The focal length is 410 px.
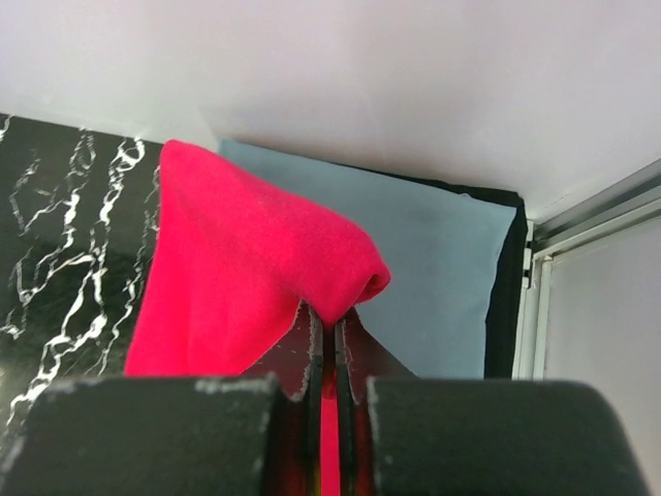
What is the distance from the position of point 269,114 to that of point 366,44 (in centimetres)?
11.2

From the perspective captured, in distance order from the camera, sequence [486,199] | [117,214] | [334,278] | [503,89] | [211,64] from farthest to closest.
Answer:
[117,214] → [486,199] → [211,64] → [503,89] → [334,278]

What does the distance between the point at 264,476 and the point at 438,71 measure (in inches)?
9.25

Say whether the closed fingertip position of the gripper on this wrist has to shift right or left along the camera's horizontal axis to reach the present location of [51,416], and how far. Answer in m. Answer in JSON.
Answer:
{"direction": "left", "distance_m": 0.021}

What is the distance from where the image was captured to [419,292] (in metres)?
0.31

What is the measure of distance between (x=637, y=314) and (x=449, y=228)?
14.4cm

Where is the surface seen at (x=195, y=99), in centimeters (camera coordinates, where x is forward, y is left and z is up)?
(30.7, 10.6, 11.7)

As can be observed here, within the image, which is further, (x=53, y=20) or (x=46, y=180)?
(x=46, y=180)

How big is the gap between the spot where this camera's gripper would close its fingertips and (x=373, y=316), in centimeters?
16.3

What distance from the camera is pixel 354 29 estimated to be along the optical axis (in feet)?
0.68

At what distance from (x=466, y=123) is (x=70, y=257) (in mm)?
361

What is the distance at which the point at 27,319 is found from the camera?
0.36 meters

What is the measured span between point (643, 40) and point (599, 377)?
0.789 ft

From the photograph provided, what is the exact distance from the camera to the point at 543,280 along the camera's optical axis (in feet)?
1.33

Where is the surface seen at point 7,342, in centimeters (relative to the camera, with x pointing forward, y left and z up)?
(35.5, 29.0, -8.0)

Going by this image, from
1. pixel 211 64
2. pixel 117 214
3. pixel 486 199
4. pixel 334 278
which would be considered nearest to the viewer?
pixel 334 278

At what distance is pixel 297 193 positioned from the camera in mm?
332

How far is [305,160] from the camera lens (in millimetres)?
340

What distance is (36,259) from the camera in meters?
0.37

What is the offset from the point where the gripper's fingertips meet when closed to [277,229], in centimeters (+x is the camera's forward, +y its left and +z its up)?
(-0.4, 1.9, 2.7)

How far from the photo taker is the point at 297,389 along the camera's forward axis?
6.9 centimetres

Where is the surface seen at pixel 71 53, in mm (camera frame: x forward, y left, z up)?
(281, 185, 140)

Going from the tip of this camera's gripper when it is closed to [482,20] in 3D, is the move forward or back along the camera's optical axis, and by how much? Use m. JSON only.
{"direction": "forward", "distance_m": 0.037}

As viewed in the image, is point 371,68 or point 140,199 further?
point 140,199

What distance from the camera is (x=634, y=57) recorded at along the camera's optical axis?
0.19 meters

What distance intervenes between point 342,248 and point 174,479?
106 millimetres

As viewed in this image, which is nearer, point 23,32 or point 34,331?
point 23,32
